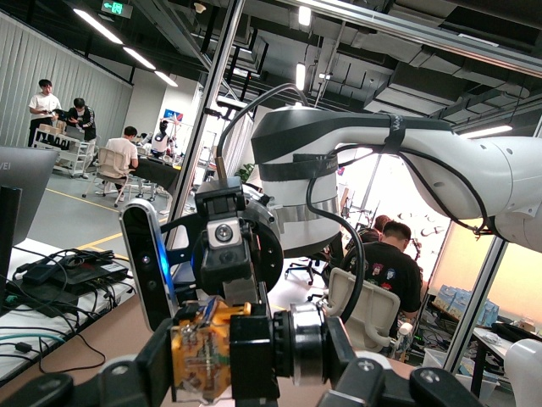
Q: If I'm looking through this camera, how far away is pixel (351, 367)? Roughly is fine. Answer in a sentence.
A: Pixel (351, 367) sits 0.11 m from the camera.
Q: If I'm looking through this camera, how far away is the switch seen at (201, 360)? Roughly is fine. Answer in a sentence.
A: The switch seen at (201, 360) sits 0.13 m from the camera.
Q: If I'm looking through this camera, how far away is pixel (190, 336)? Roughly is fine. Answer in a sentence.
A: Pixel (190, 336) sits 0.13 m from the camera.
Q: If I'm looking through this camera, how far away is pixel (346, 348)? Roughly is fine. Answer in a sentence.
A: Pixel (346, 348) sits 0.12 m from the camera.
Q: If I'm looking through this camera, how far away is pixel (52, 264)? Roughly is fine. Answer in a sentence.
A: Pixel (52, 264) sits 1.02 m from the camera.
Q: If I'm looking through this camera, how far away is pixel (527, 394)? Roughly is fine. Answer in a sentence.
A: Pixel (527, 394) sits 0.61 m from the camera.
Q: the depth at pixel (528, 141)? Roughly is fine. Answer in a sentence.
A: Pixel (528, 141) appears at a camera distance of 0.43 m.
Q: So how far away from us is pixel (479, 198) in this picture? Roughly is fine. Answer in a sentence.
A: As far as I can tell, pixel (479, 198) is 0.41 m from the camera.
